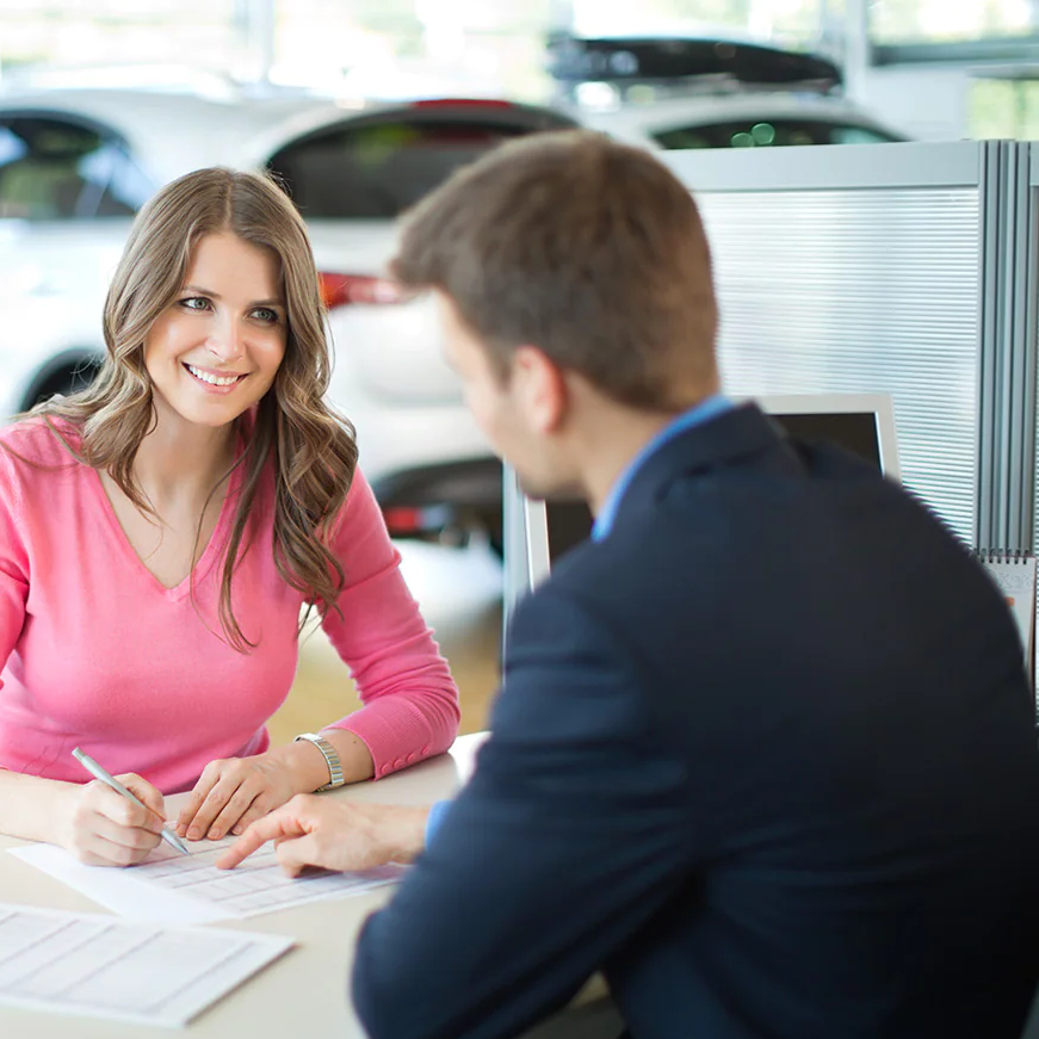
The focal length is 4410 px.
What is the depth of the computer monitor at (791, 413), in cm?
466.4
